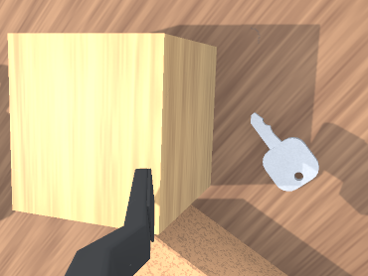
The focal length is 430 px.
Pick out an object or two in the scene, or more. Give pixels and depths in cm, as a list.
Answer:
- key (285,157): 19.4 cm
- block (108,123): 14.6 cm

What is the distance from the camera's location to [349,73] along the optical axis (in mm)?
185

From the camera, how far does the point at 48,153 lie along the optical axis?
0.510ft

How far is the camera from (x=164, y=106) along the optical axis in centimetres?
14.1

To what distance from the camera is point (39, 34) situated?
0.15 meters

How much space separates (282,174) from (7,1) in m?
0.17

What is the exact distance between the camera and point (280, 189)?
0.20 m

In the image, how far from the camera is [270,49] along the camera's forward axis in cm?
19.3

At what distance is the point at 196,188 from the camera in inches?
7.36

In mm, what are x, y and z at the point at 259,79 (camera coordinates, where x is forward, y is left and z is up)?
(197, -34, 27)

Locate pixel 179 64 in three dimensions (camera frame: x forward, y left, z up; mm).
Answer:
(152, 2, 26)

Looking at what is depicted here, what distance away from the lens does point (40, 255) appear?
25.1 centimetres
